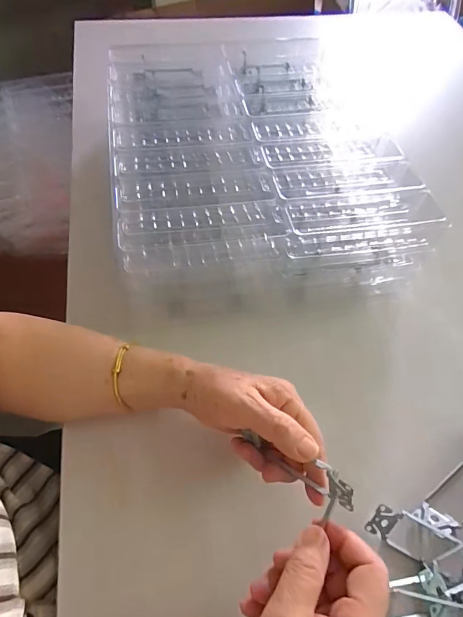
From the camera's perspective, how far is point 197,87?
56.8 centimetres

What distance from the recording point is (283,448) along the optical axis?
27.6cm

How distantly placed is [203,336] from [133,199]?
0.180 m

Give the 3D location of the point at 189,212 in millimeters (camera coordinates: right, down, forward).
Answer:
(-45, -102, 406)

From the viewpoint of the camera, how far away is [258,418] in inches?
11.13

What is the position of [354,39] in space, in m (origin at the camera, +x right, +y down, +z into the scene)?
(0.299, -0.653, 0.963)

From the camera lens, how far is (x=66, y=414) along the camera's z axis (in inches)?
14.01

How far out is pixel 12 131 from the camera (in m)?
0.820

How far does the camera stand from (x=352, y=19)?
929 mm

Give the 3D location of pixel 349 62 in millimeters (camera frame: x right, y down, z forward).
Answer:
(301, -627, 1008)

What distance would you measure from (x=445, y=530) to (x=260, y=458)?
0.169m

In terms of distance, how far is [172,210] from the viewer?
41.2cm

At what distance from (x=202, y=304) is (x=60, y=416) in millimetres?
190

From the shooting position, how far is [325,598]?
0.804 feet

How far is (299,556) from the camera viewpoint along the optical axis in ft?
0.799

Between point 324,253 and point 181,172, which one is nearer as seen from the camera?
point 324,253

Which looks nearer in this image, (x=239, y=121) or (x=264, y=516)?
(x=264, y=516)

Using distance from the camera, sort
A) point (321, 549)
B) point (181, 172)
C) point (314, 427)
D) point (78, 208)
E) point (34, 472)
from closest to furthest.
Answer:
1. point (321, 549)
2. point (314, 427)
3. point (34, 472)
4. point (181, 172)
5. point (78, 208)

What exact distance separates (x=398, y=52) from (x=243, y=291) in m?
0.892

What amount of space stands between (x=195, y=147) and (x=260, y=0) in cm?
149.3

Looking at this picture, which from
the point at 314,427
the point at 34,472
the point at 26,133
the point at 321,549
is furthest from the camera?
the point at 26,133

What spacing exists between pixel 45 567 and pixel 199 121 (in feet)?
1.737

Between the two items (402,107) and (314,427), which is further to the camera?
(402,107)
